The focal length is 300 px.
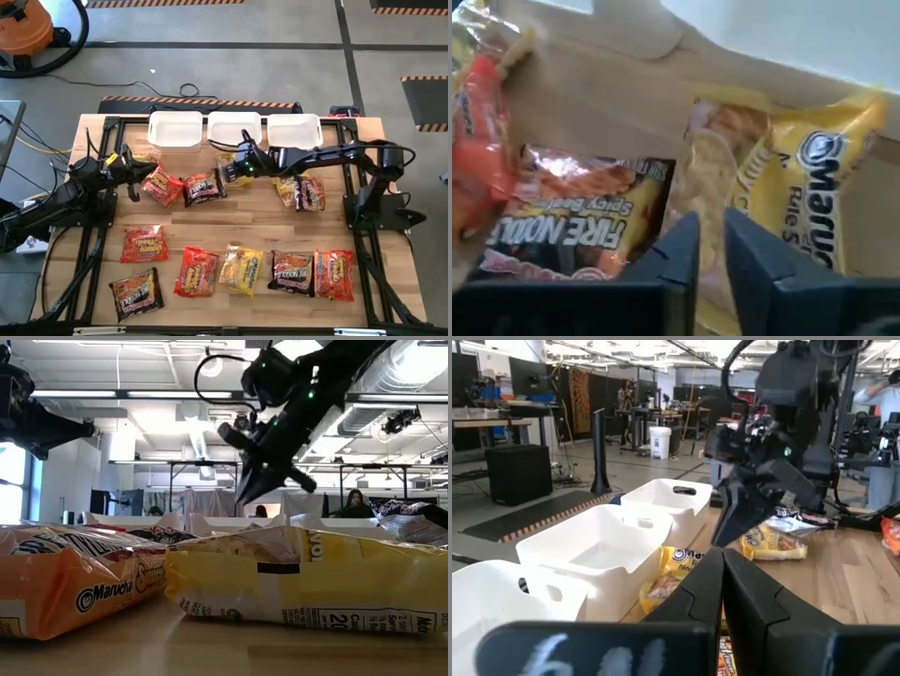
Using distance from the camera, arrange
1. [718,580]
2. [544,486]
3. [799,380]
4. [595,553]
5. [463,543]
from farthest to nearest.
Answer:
1. [544,486]
2. [463,543]
3. [595,553]
4. [799,380]
5. [718,580]

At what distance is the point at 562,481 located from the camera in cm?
404.1

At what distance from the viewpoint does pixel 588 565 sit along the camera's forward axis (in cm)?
47.1

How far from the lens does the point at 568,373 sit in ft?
16.02

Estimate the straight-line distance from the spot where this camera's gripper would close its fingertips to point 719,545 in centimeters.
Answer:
24.9

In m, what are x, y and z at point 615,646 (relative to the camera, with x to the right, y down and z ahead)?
(-0.007, 0.016, 0.035)

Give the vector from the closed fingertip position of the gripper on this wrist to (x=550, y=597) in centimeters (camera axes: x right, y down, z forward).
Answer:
(-14.5, 7.1, 20.8)

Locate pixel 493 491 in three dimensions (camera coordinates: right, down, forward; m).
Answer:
(-1.928, -0.172, 3.338)

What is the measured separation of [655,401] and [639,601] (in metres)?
5.44

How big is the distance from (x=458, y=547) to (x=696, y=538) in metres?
2.51

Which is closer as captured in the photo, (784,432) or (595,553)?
(784,432)

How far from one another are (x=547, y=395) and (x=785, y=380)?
4.58 metres

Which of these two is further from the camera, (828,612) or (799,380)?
(828,612)

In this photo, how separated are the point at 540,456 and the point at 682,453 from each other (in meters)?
2.88

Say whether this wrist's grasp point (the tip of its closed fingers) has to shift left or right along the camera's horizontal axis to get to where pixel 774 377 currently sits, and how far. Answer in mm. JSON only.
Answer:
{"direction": "right", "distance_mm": 81}

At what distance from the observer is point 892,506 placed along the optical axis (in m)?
0.64

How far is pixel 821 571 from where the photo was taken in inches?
19.16

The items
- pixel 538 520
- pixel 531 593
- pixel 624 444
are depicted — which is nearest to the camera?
pixel 531 593

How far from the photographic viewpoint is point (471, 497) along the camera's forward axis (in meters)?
3.54

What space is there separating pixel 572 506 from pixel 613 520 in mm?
2992

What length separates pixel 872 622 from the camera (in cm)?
36.5

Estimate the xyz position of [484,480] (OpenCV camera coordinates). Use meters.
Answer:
(-2.335, -0.335, 3.852)

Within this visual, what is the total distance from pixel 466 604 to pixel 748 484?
0.32m

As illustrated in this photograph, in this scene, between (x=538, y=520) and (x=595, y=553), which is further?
(x=538, y=520)

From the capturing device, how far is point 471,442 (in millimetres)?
3808

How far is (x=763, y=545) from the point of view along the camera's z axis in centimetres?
52.0

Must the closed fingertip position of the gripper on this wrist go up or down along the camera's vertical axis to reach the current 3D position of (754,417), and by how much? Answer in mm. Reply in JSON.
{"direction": "up", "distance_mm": 123}
